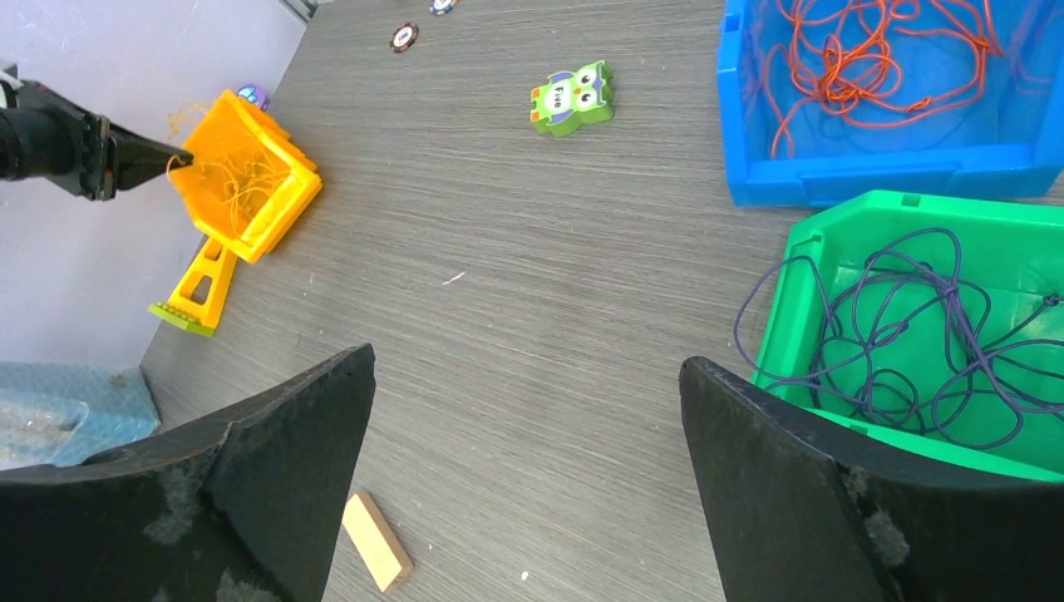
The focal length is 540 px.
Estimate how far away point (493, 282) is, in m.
0.452
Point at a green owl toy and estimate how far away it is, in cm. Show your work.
Position in the image: (570, 100)
Opposite edges: (531, 112), (611, 89)
Apparent span = √((611 - 531)² + (112 - 89)²) = 83 px
Actual span ≈ 7.0 cm
Distance = focal length × actual span / apparent span = 540 × 7.0 / 83 = 45.5 cm
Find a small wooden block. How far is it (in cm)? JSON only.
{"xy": [385, 558], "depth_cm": 39.9}
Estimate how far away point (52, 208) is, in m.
0.622
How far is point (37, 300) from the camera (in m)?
0.630
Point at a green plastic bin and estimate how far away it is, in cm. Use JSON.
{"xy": [1010, 235], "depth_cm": 23.9}
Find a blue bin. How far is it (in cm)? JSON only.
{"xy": [980, 151], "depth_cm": 26.8}
